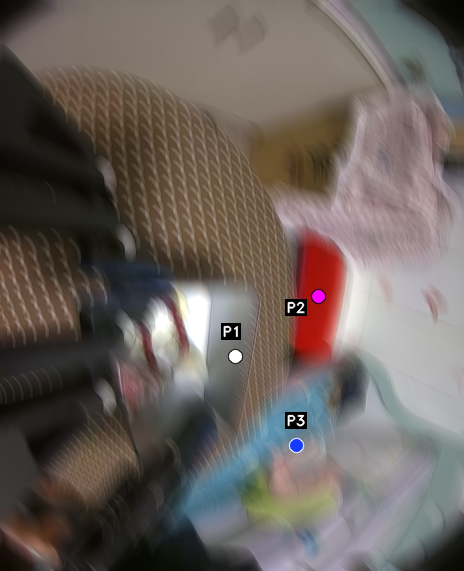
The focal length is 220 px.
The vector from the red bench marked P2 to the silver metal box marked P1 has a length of 110.6 centimetres.
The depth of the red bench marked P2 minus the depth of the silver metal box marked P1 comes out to 97.8 centimetres.
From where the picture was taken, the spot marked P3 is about 116.2 centimetres away.
